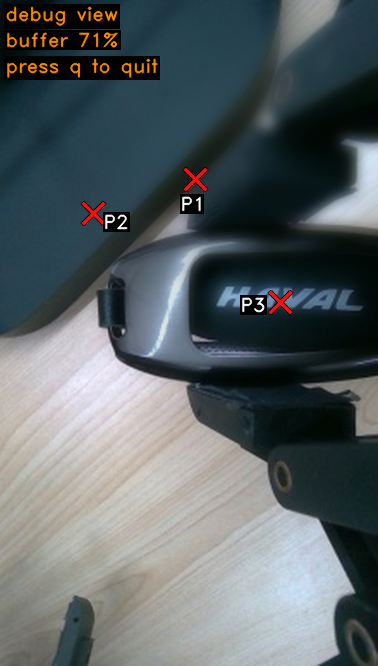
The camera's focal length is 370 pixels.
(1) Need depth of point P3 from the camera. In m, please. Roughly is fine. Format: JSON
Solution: {"value_m": 0.08}
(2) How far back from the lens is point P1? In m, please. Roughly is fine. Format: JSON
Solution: {"value_m": 0.22}
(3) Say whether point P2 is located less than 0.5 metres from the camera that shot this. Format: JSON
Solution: {"value": true}
